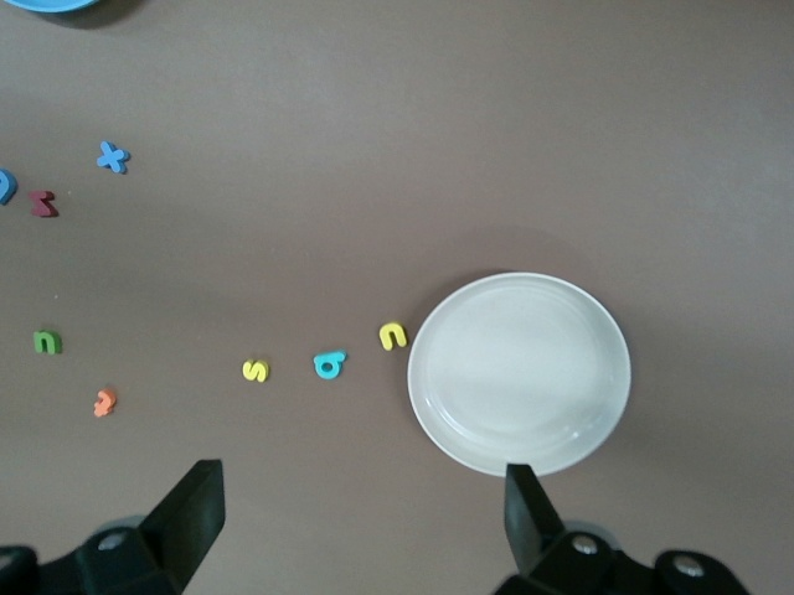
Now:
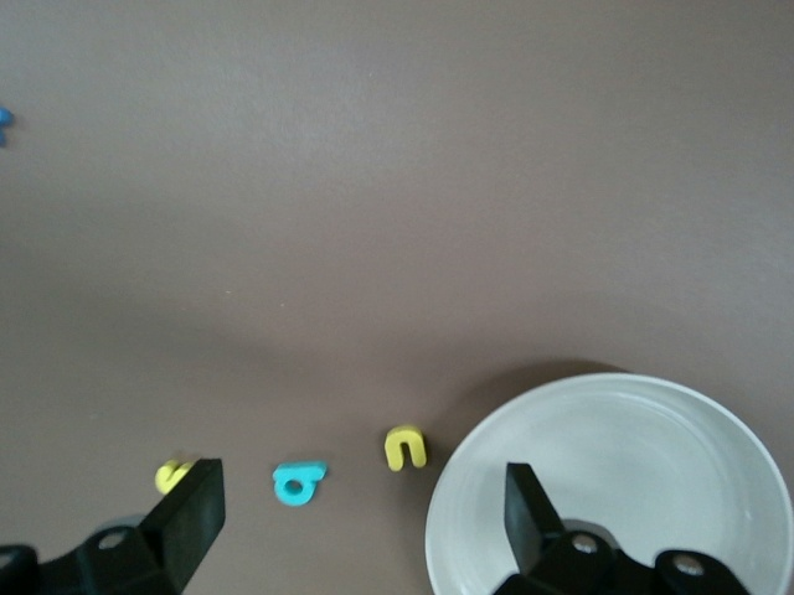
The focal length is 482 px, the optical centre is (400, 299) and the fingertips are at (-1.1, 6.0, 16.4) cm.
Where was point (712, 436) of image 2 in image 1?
[581, 309]
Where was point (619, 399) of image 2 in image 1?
[522, 291]
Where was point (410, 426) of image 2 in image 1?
[394, 321]
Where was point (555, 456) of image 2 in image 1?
[485, 332]
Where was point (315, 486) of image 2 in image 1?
[340, 365]
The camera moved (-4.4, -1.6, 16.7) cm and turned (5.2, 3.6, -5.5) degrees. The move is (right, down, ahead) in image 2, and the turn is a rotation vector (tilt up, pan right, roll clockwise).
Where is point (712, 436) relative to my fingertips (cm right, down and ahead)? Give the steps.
In image 1: (581, 309)
Lens distortion: small
With the camera's turn undone = (581, 309) rotated by (-5.2, -3.6, 5.5) degrees = (545, 368)
Shift in x = 545 − 712 = -167 px
Pixels from centre = 545 − 400 = 145 px
Depth = (focal length × move right − pixels from centre × move ahead) ÷ shift = (482 × (-4.4) − 145 × 16.7) ÷ (-167) = (-2120.8 − 2421.5) ÷ (-167) = -4542.3 ÷ (-167) = 27.2 cm
Right of the camera ≈ 17.9 cm
Down from the camera ≈ 7.9 cm
Offset = (right, down, depth) − fingertips = (17.9, 7.9, 27.2) − (-1.1, 6.0, 16.4) = (19.0, 1.9, 10.8) cm
Between the fingers? no
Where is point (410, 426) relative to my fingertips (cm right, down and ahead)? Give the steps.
In image 1: (394, 321)
Lens distortion: small
With the camera's turn undone = (394, 321) rotated by (-5.2, -3.6, 5.5) degrees = (359, 363)
Shift in y = 363 − 426 = -63 px
Pixels from centre = 363 − 299 = 64 px
Depth = (focal length × move down − pixels from centre × move ahead) ÷ shift = (482 × (-1.6) − 64 × 16.7) ÷ (-63) = (-771.2 − 1068.8) ÷ (-63) = -1840 ÷ (-63) = 29.2 cm
Right of the camera = (x − centre x) × depth ÷ focal length = (410 − 400) × 29.2 ÷ 482 = 0.6 cm
Down from the camera = (y − centre y) × depth ÷ focal length = (426 − 299) × 29.2 ÷ 482 = 7.7 cm
Offset = (right, down, depth) − fingertips = (0.6, 7.7, 29.2) − (-1.1, 6.0, 16.4) = (1.7, 1.7, 12.8) cm
Between the fingers? no
